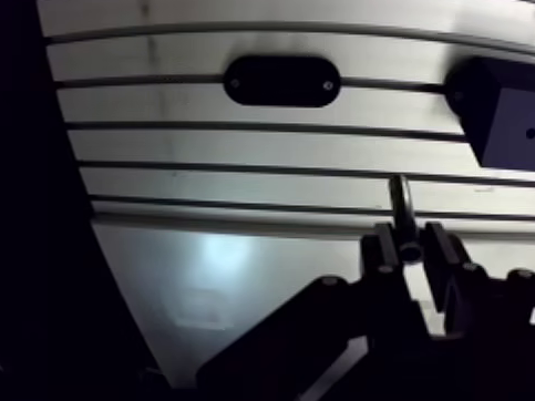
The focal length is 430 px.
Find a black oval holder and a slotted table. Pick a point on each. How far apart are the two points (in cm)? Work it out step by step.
Black oval holder: at (280, 82), depth ≈ 35.0 cm
Slotted table: at (308, 151), depth ≈ 41.7 cm
Difference in the image plane ≈ 5.6 cm
Depth difference = 41.7 − 35.0 = 6.7 cm
Straight-line distance = √(difference in the image plane² + depth difference²) = √(5.6² + 6.7²) = 8.7 cm
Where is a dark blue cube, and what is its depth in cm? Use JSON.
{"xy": [518, 115], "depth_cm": 30.8}
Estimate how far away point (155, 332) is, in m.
0.611
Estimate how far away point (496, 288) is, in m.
0.119
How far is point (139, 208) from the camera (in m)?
0.469
